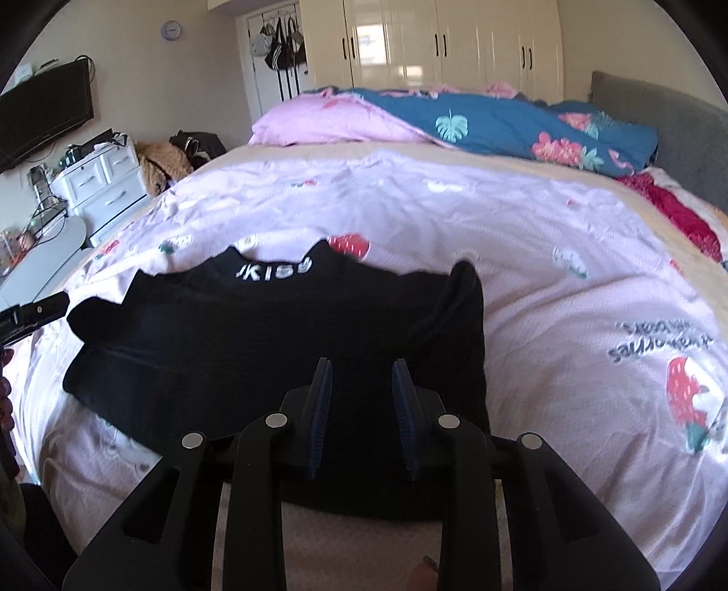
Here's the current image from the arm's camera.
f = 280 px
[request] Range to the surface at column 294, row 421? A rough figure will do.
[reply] roughly 3 in
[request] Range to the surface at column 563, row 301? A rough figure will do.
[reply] roughly 9 in
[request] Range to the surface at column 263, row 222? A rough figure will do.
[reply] roughly 17 in
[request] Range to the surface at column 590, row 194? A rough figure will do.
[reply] roughly 17 in
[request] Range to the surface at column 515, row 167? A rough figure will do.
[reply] roughly 25 in
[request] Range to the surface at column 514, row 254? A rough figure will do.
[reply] roughly 12 in
